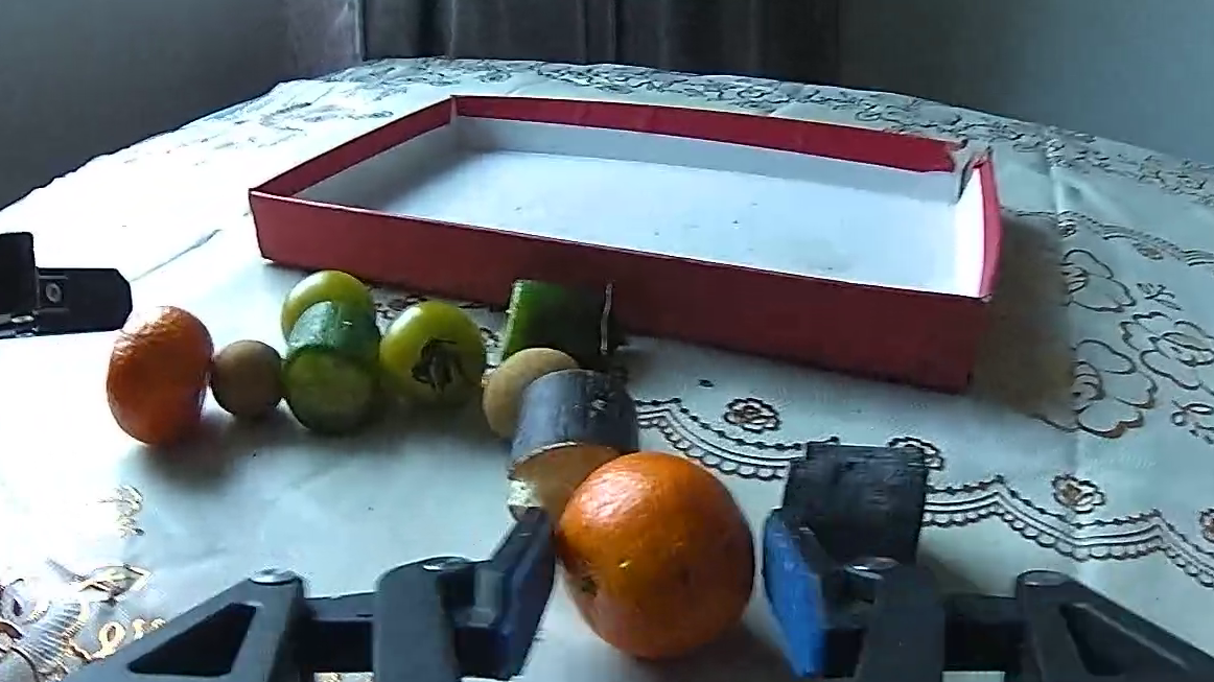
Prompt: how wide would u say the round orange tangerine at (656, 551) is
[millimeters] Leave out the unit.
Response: 35

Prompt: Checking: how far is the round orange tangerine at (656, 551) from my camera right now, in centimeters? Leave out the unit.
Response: 12.9

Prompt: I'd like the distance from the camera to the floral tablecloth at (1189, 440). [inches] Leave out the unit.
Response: 8.9

